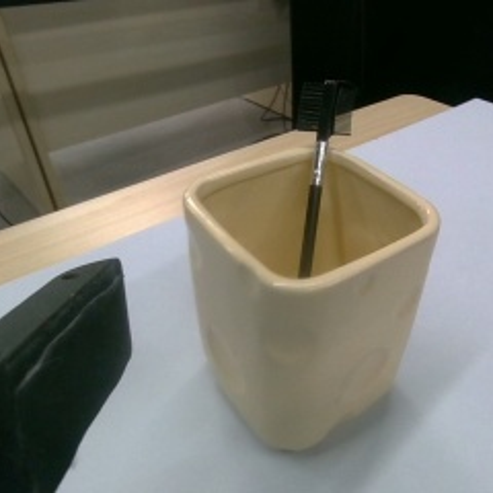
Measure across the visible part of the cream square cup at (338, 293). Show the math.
True span ≈ 9.7 cm
Endpoints: (197, 313), (423, 282)
Span in the image = √((423 - 197)² + (313 - 282)²) = 228 px
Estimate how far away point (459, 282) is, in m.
0.301
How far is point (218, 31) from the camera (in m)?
1.518
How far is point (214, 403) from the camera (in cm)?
22.4
